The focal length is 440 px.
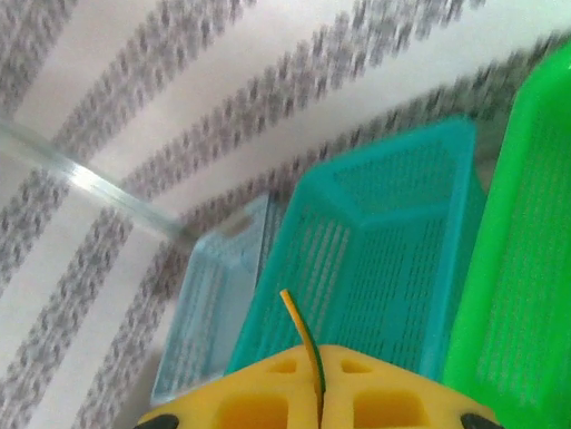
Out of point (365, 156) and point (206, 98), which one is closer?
point (365, 156)

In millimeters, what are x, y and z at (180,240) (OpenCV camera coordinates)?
(-219, 53, 941)

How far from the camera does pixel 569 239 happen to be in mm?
359

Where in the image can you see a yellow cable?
(302,327)

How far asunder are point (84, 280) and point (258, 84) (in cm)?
51.3

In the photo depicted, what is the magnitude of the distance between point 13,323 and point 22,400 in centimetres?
12.1

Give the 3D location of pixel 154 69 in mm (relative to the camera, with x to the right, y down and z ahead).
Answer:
(-171, -189, 576)

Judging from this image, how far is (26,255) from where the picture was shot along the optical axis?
76.7 cm

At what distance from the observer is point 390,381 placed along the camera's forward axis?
0.240 ft

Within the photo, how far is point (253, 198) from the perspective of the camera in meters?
0.779

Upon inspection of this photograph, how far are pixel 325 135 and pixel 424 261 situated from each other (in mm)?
215

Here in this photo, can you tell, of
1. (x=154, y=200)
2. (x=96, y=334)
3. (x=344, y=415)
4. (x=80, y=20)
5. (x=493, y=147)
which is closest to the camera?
(x=344, y=415)

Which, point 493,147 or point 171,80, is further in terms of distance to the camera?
point 171,80

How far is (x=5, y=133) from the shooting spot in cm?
76.9

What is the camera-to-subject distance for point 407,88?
48.4 centimetres

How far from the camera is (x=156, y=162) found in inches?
30.17

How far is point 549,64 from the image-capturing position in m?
0.372

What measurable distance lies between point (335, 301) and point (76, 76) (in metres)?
0.478
